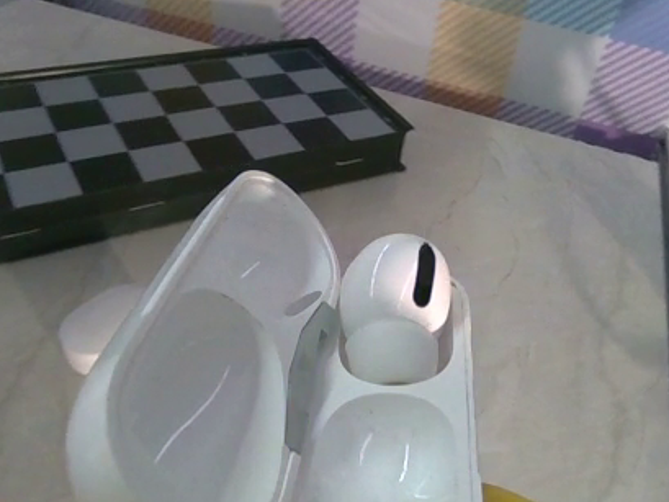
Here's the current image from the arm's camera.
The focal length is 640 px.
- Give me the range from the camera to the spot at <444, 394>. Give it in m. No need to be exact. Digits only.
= 0.07
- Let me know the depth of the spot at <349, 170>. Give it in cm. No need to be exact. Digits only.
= 52
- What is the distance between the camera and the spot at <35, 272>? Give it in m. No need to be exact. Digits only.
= 0.42
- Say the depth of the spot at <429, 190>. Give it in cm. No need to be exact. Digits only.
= 54
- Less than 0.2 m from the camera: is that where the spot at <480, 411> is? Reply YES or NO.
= NO.
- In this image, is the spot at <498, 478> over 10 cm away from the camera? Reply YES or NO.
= YES.
